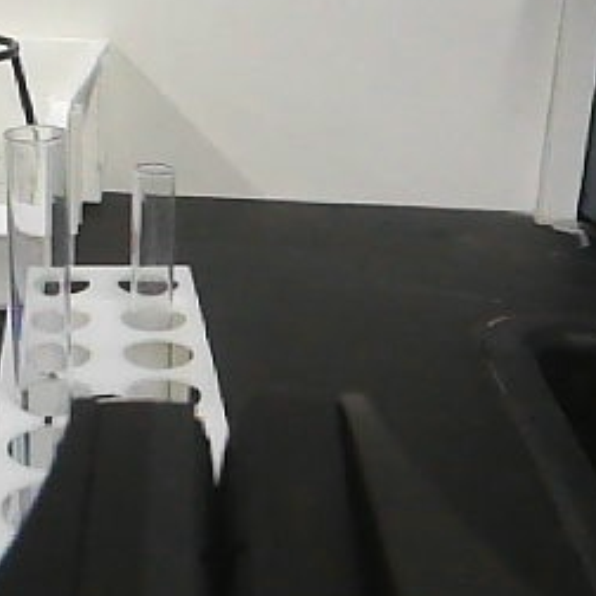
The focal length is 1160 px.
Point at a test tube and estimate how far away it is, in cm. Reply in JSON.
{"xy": [41, 244], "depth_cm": 33.7}
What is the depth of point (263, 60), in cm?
82.2
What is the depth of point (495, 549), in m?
0.455
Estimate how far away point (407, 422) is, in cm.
54.9
